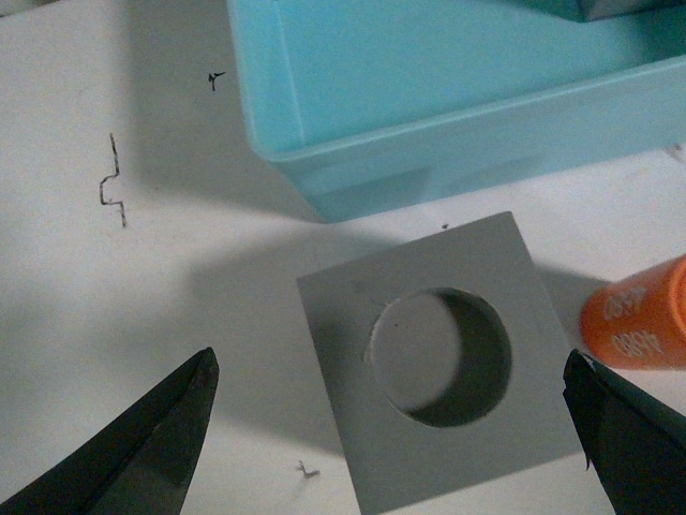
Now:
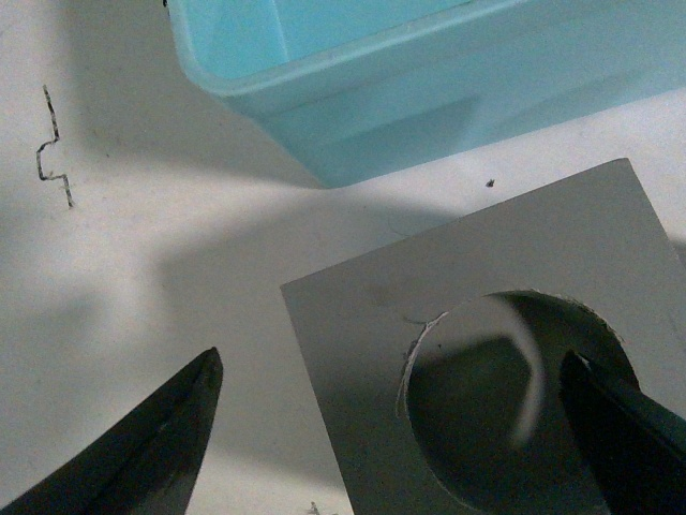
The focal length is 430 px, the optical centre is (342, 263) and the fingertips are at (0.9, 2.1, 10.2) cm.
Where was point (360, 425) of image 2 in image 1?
[342, 364]
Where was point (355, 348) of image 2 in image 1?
[340, 317]
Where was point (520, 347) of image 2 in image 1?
[446, 326]
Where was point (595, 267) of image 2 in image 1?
[489, 275]
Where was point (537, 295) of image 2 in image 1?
[455, 292]
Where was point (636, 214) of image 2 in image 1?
[514, 244]
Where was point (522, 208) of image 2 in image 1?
[447, 238]
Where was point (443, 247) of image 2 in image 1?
[399, 259]
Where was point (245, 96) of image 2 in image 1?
[286, 162]
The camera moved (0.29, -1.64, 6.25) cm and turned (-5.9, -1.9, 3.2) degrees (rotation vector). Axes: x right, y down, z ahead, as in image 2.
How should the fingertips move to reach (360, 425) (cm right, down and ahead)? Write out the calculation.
Match in image 1: (342, 364)
Lens distortion: small
With the camera's turn undone = (342, 364) rotated by (5.9, 1.9, -3.2) degrees = (360, 318)
Shift in y = 318 - 425 = -107 px
Pixels from centre = 318 - 263 = 55 px
Depth = (focal length * move down - pixels from centre * move ahead) / shift = (430 * (-1.64) - 55 * 6.25) / (-107) = (-705.2 - 343.75) / (-107) = -1048.95 / (-107) = 9.8 cm
Right of the camera = (x - centre x) * depth / focal length = (360 - 342) * 9.8 / 430 = 0.4 cm
Down from the camera = (y - centre y) * depth / focal length = (425 - 263) * 9.8 / 430 = 3.7 cm
Offset = (right, down, depth) - fingertips = (0.4, 3.7, 9.8) - (0.9, 2.1, 10.2) = (-0.5, 1.6, -0.4) cm
If I closed now, would that point be between the fingertips? maybe
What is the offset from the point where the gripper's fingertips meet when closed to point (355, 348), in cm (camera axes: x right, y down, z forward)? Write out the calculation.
Match in image 1: (340, 317)
Lens distortion: small
With the camera's turn undone = (340, 317) rotated by (5.9, 1.9, -3.2) degrees = (356, 272)
Shift in y = 272 - 348 = -76 px
Pixels from centre = 272 - 263 = 9 px
Depth = (focal length * move down - pixels from centre * move ahead) / shift = (430 * (-1.64) - 9 * 6.25) / (-76) = (-705.2 - 56.25) / (-76) = -761.45 / (-76) = 10.0 cm
Right of the camera = (x - centre x) * depth / focal length = (355 - 342) * 10.0 / 430 = 0.3 cm
Down from the camera = (y - centre y) * depth / focal length = (348 - 263) * 10.0 / 430 = 2.0 cm
Offset = (right, down, depth) - fingertips = (0.3, 2.0, 10.0) - (0.9, 2.1, 10.2) = (-0.6, -0.1, -0.2) cm
If I closed now, would that point be between the fingertips? yes
